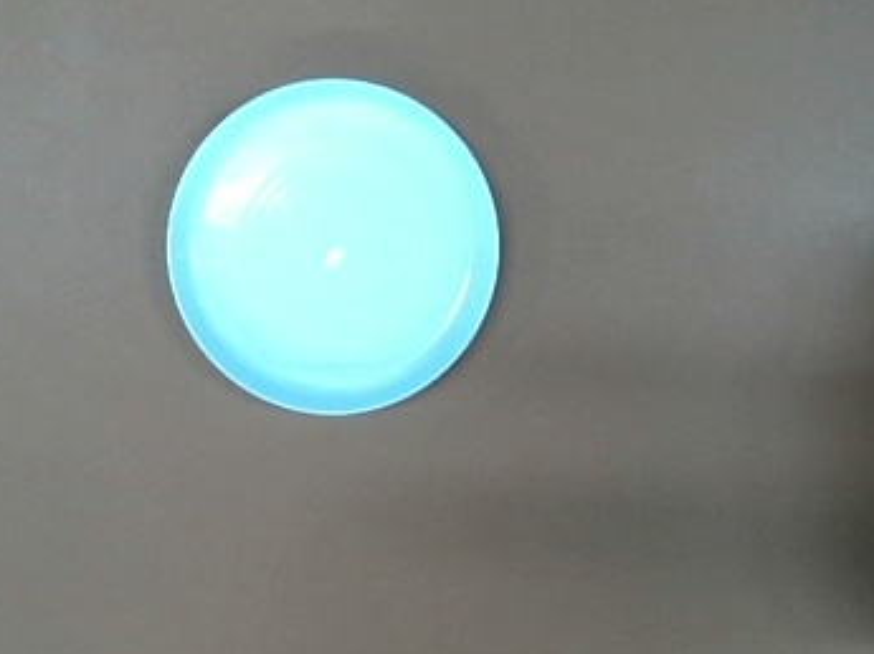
Width of the blue plate at x=297, y=368 please. In millimetres, please. Answer in JSON.
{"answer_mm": 186}

Depth reading at the blue plate at x=297, y=368? In millimetres, please. Answer in JSON.
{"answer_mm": 570}

